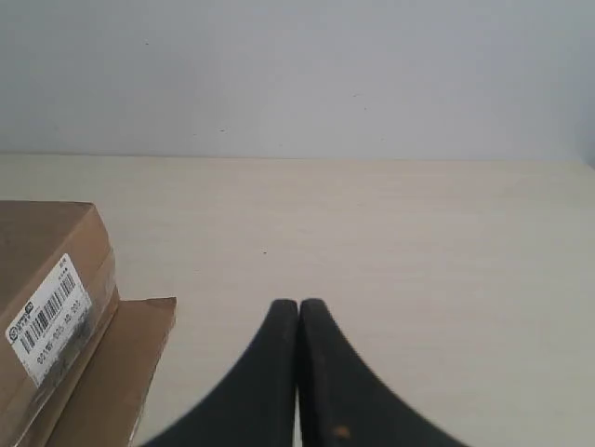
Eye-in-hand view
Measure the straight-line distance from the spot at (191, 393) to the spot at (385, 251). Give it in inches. 10.0 in
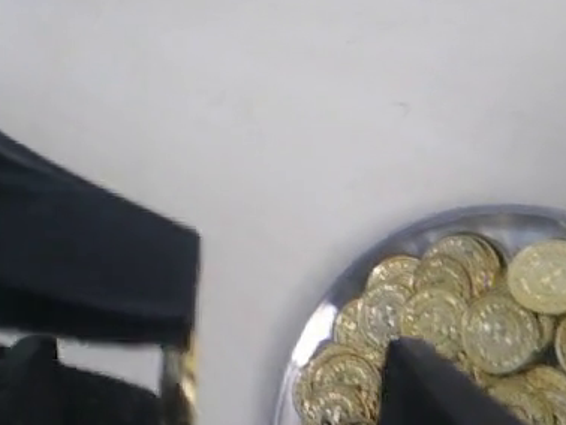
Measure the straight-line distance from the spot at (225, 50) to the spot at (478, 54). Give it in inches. 8.7 in
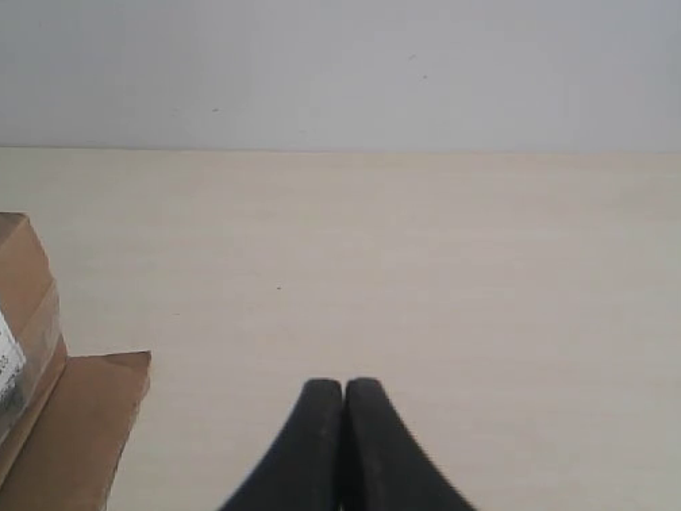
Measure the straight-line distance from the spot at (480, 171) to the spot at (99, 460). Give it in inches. 18.2 in
